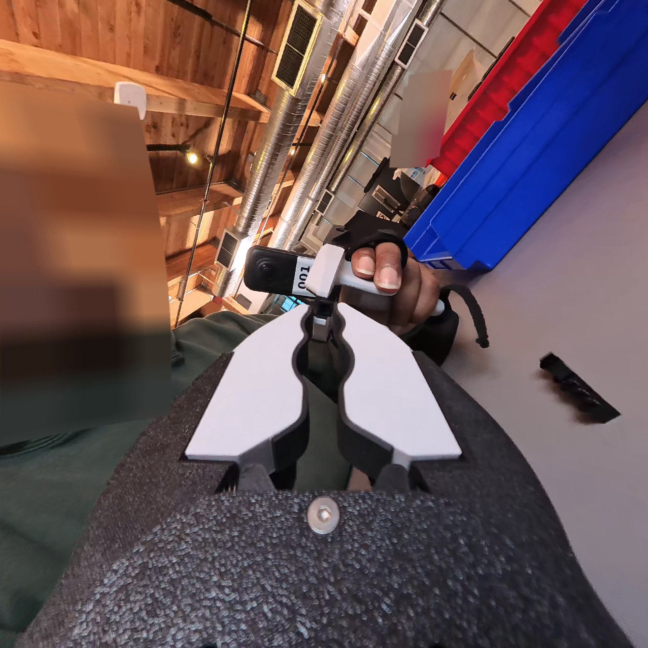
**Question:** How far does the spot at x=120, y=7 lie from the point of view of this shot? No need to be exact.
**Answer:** About 205 cm

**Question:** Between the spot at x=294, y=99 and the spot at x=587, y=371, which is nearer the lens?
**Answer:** The spot at x=587, y=371

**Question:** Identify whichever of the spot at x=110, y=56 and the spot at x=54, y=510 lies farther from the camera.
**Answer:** The spot at x=110, y=56

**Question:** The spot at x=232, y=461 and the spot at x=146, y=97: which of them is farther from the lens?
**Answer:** The spot at x=146, y=97

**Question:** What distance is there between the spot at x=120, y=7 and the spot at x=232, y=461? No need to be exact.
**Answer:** About 348 cm

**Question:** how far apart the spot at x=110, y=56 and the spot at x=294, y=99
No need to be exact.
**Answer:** About 176 cm

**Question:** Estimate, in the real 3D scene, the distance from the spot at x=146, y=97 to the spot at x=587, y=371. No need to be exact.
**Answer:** About 325 cm

